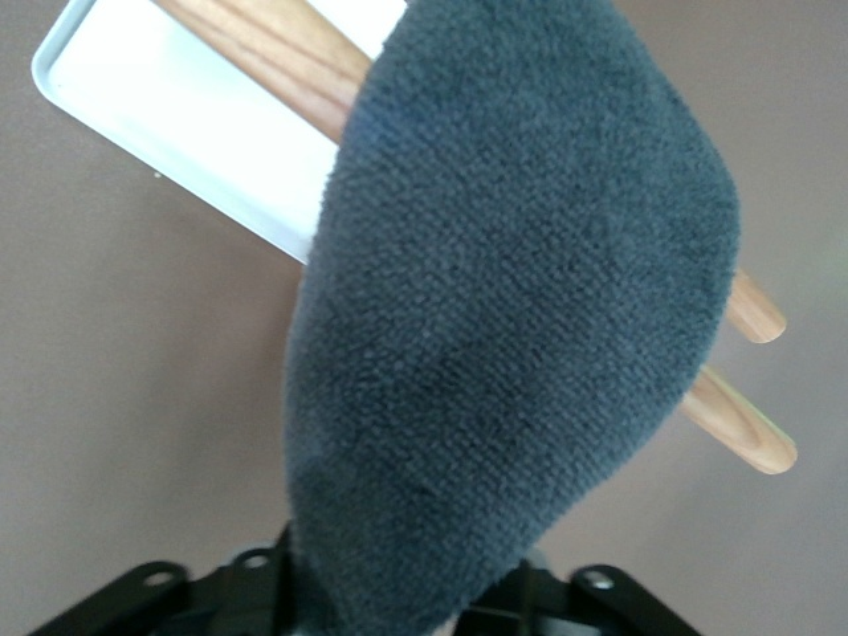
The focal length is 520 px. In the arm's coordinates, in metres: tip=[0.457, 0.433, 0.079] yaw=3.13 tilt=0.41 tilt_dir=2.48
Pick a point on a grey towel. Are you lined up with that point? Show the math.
Grey towel: pixel (520, 270)
Going straight down, the gripper lands at: (349, 408)
Error right in the image ≈ 0.013 m
Error up in the image ≈ 0.090 m
Image right, in the arm's axes = (cos(yaw), sin(yaw)) = (cos(3.13), sin(3.13)) = (-1.000, 0.012)
Image up, in the arm's axes = (-sin(yaw), cos(yaw)) = (-0.012, -1.000)
Move = error right · image right + error up · image up = 0.013 · (-1.000, 0.012) + 0.090 · (-0.012, -1.000) = (-0.014, -0.090) m
Goal = tip + move = (0.457, 0.433) + (-0.014, -0.090) = (0.443, 0.343) m
Length of the move = √((-0.014)² + (-0.090)²) = 0.091 m
Lined up (within 0.02 m)? 0.091 ≥ 0.02, so no
